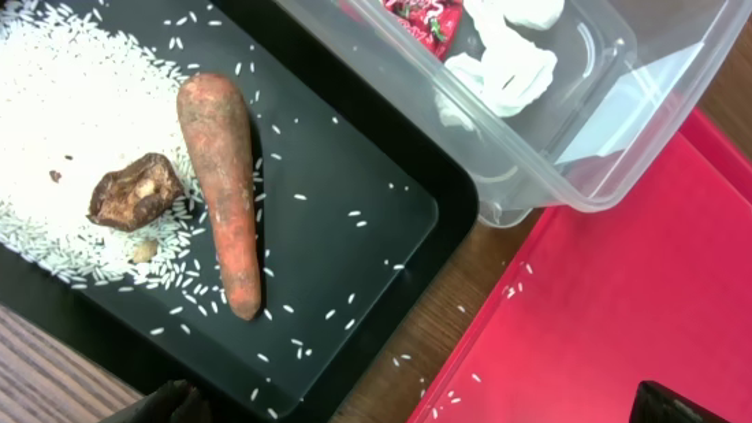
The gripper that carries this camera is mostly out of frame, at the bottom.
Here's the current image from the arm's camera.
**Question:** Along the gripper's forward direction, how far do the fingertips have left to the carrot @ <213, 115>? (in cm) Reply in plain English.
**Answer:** 15.3 cm ahead.

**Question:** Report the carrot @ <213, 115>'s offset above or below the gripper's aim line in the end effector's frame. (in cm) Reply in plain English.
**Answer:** Jog 3.5 cm up.

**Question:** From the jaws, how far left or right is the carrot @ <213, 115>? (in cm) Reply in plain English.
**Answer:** Just about 10.0 cm to the left.

